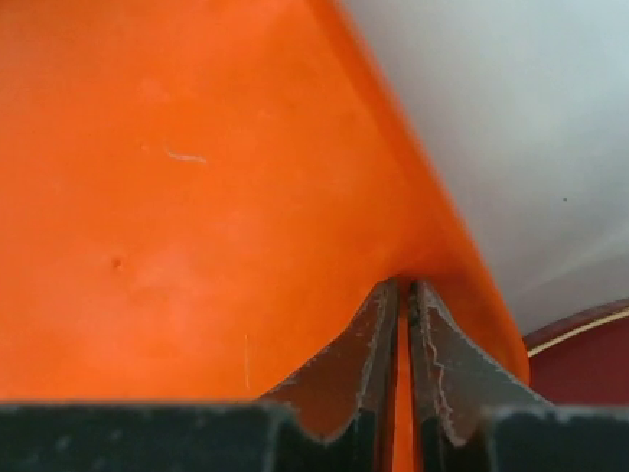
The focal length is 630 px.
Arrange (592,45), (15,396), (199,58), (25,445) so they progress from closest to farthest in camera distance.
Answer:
(25,445) < (199,58) < (15,396) < (592,45)

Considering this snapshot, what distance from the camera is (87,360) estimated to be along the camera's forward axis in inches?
6.32

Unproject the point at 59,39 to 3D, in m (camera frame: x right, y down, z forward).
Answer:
(-0.053, -0.042, 0.141)

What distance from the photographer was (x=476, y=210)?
0.669 feet

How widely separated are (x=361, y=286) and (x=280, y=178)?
0.105 ft

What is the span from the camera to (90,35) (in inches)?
5.51

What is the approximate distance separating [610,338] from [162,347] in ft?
0.48

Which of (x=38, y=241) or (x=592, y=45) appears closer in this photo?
(x=38, y=241)

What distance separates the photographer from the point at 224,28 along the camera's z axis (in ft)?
0.45

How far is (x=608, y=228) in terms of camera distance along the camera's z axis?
20.2 centimetres

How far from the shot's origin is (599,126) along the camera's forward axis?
19.4 cm

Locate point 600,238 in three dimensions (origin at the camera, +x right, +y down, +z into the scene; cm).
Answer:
(9.9, 0.1, 20.3)

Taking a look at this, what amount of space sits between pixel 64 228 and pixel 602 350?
6.72 inches

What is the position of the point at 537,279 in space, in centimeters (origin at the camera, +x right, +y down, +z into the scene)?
(7.7, 1.5, 20.8)

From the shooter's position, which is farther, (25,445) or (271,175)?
(271,175)

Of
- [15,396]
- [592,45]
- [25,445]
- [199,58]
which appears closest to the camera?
[25,445]

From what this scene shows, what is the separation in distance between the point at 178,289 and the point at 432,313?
2.58 inches

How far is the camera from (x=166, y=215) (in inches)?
5.89

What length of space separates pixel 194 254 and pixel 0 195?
0.145 ft

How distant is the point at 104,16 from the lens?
13.9 centimetres

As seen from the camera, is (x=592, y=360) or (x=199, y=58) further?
(x=592, y=360)

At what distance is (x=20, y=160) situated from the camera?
0.488ft
